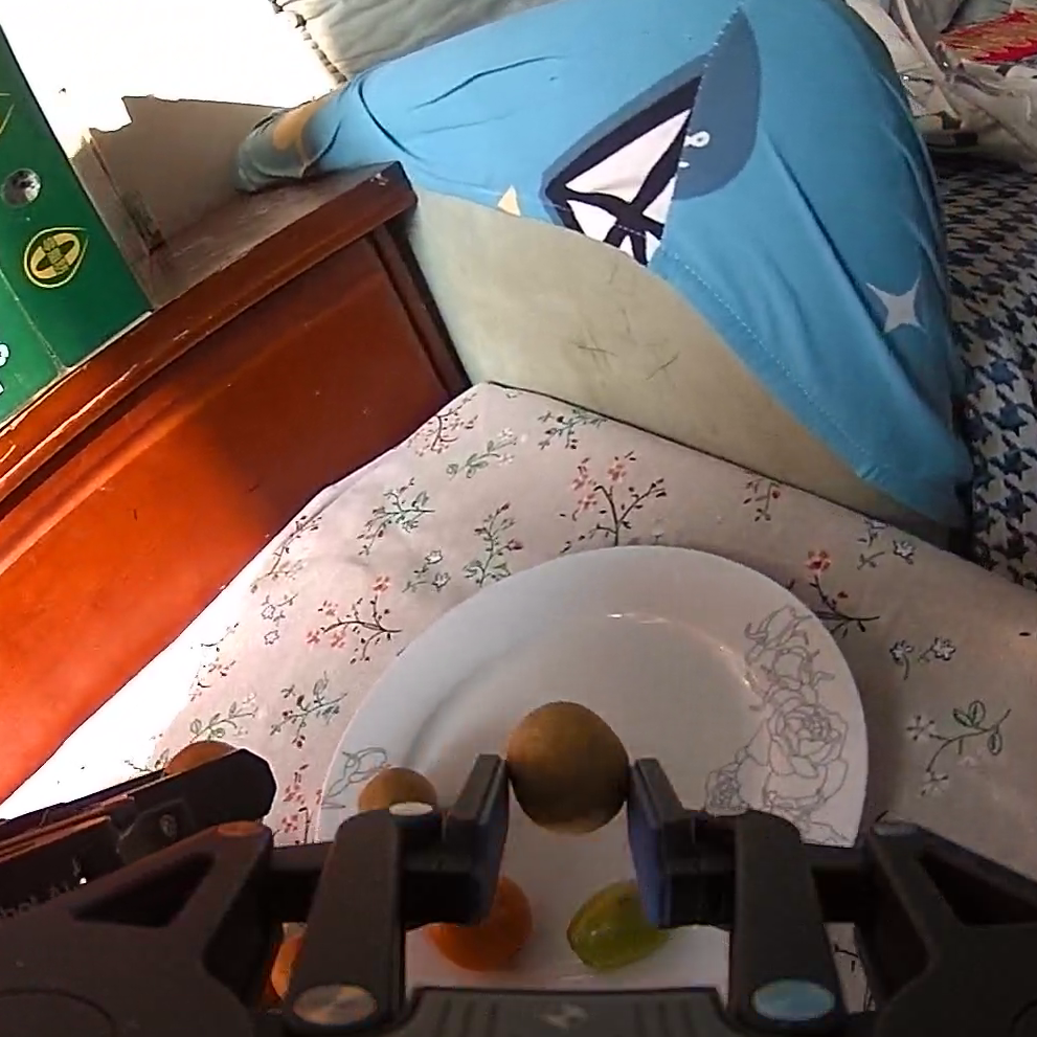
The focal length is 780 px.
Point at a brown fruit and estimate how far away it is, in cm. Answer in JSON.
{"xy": [564, 756], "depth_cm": 13.6}
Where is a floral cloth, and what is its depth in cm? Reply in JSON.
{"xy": [1023, 731], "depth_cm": 21.9}
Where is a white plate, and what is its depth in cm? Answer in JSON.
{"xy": [709, 671], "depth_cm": 28.0}
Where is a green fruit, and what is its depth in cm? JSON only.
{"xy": [611, 934], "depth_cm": 20.8}
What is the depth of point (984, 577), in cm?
26.1
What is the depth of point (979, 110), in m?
0.340
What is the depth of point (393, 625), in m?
0.372
